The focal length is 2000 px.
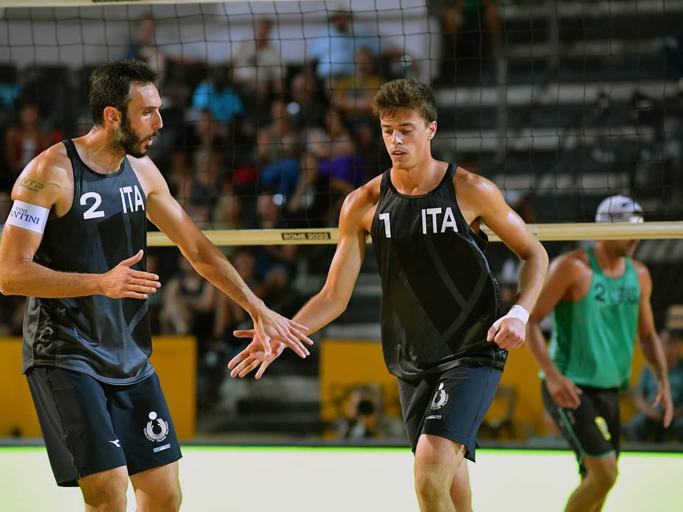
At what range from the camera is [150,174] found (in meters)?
10.0

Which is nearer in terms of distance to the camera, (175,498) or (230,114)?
(175,498)

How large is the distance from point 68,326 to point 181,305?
11358mm

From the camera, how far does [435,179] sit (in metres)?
10.0

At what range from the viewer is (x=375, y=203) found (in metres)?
10.3

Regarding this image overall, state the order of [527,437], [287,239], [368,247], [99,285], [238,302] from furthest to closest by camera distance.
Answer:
[368,247] → [527,437] → [287,239] → [238,302] → [99,285]

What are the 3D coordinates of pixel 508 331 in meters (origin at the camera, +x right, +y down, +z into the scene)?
(0.75, 0.34, 8.96)

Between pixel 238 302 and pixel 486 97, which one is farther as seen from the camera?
pixel 486 97

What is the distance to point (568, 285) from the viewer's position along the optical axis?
42.3 ft

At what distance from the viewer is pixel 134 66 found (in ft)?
31.3

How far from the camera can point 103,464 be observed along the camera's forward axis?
8674 millimetres

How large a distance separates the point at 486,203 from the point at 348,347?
9.06 m

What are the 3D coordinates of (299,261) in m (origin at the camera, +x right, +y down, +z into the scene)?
(-0.45, 0.06, 21.17)

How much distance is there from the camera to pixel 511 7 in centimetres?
2548

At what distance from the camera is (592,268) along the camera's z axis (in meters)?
13.0

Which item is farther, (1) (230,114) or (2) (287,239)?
(1) (230,114)

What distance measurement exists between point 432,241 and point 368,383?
28.3ft

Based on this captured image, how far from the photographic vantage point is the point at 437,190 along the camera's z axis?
991cm

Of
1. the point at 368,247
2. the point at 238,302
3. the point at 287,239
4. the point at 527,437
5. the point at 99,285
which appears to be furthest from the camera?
the point at 368,247

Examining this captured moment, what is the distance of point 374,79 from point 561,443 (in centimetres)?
773

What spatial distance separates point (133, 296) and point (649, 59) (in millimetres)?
16519

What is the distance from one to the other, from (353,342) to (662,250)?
3.50 m

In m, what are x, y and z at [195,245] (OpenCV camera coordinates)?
(-0.74, -0.05, 10.13)
